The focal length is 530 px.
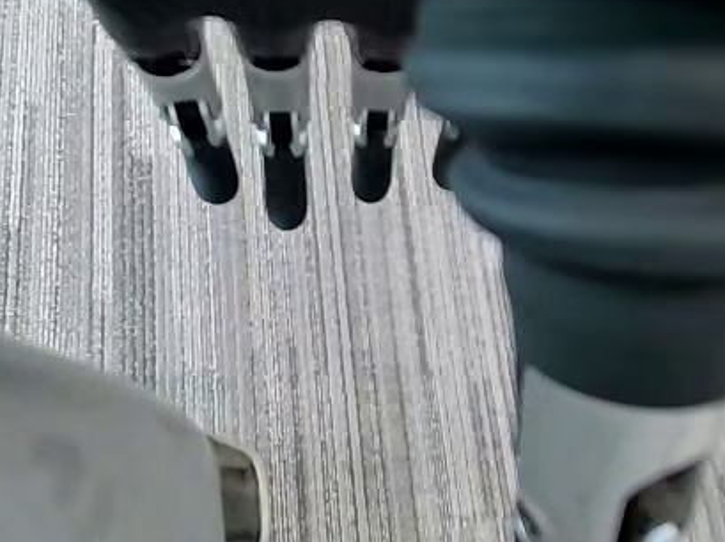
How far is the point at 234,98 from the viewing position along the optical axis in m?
0.508

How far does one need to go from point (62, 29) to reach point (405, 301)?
0.382 m

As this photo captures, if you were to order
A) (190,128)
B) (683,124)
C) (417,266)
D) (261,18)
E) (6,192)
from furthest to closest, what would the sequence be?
(417,266) → (6,192) → (190,128) → (261,18) → (683,124)

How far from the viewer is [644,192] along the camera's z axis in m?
0.048

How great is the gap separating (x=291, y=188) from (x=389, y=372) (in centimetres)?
33.5

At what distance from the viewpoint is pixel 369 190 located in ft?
0.600

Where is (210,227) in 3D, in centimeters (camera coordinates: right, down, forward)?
(-13.0, -3.7, 45.6)

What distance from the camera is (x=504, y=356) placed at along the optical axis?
533mm

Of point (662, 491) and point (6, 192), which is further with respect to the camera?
point (6, 192)

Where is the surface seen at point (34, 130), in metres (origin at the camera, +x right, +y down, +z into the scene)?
(-0.262, -0.112, 0.426)

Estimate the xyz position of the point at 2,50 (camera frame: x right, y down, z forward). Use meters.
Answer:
(-0.292, -0.179, 0.436)

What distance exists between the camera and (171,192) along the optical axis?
453mm

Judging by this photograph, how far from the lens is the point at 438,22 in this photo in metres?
0.053

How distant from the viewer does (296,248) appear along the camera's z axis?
1.581 ft

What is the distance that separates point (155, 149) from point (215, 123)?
342 millimetres

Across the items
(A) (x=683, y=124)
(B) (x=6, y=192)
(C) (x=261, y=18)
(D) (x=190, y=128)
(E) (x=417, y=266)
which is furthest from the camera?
(E) (x=417, y=266)

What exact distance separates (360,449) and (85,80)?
15.32 inches

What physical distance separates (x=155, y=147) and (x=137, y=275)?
0.117 meters

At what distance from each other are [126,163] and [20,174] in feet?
0.257

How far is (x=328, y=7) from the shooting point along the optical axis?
7.2cm

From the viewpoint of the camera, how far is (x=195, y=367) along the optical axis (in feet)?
1.354

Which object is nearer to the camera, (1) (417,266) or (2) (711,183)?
(2) (711,183)
